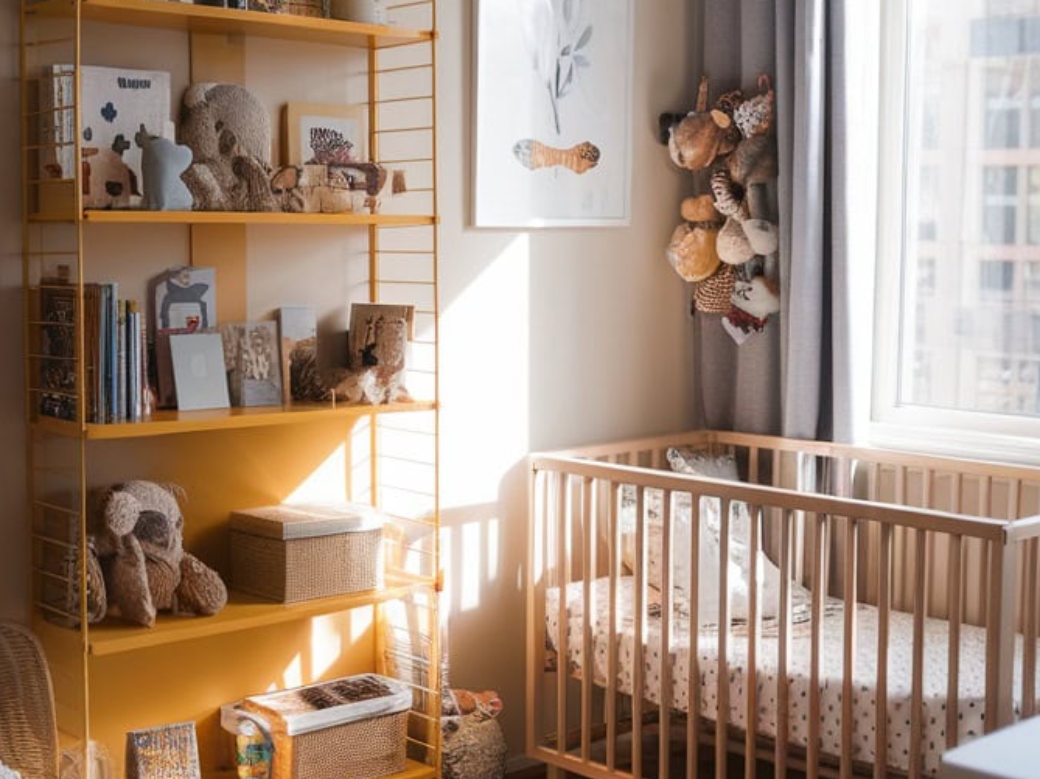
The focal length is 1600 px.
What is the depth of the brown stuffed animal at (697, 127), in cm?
376.6
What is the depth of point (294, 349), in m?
3.125
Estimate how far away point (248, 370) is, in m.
3.035
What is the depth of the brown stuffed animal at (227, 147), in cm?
289.6
